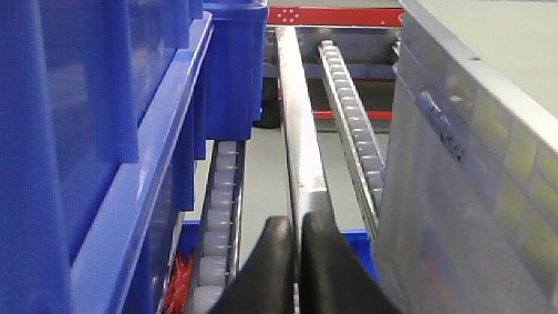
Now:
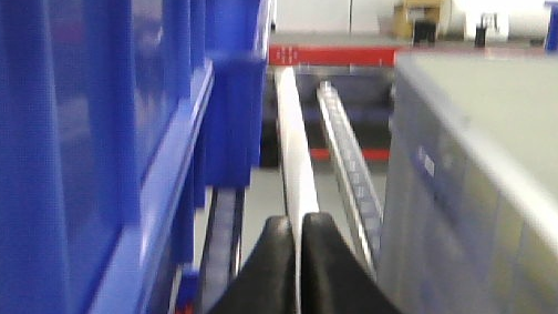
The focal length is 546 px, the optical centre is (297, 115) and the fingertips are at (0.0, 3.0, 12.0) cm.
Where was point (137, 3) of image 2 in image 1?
out of view
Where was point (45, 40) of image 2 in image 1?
out of view
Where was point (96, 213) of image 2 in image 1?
[94, 150]
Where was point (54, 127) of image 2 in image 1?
[40, 53]
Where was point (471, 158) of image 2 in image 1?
[480, 91]
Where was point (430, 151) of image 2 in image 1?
[435, 94]
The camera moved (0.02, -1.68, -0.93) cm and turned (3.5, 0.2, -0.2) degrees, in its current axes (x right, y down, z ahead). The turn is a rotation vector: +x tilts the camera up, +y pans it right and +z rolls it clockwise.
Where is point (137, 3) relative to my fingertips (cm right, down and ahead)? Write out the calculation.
In image 1: out of view, so can't triangulate
Estimated depth ≈ 29.1 cm
Right of the camera = (x - centre x) · depth / focal length = (137 - 297) · 29.1 / 546 = -8.5 cm
Down from the camera = (y - centre y) · depth / focal length = (3 - 115) · 29.1 / 546 = -6.0 cm
From the fingertips = (right, down, depth) - fingertips = (-8.5, -6.0, 29.1) - (0.0, 3.0, 12.0) = (-8.5, -9.0, 17.1) cm
Between the fingers? no
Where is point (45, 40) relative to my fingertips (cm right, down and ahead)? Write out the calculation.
In image 1: out of view, so can't triangulate
Estimated depth ≈ 14.1 cm
Right of the camera = (x - centre x) · depth / focal length = (45 - 297) · 14.1 / 546 = -6.5 cm
Down from the camera = (y - centre y) · depth / focal length = (40 - 115) · 14.1 / 546 = -1.9 cm
From the fingertips = (right, down, depth) - fingertips = (-6.5, -1.9, 14.1) - (0.0, 3.0, 12.0) = (-6.5, -4.9, 2.1) cm
Between the fingers? no
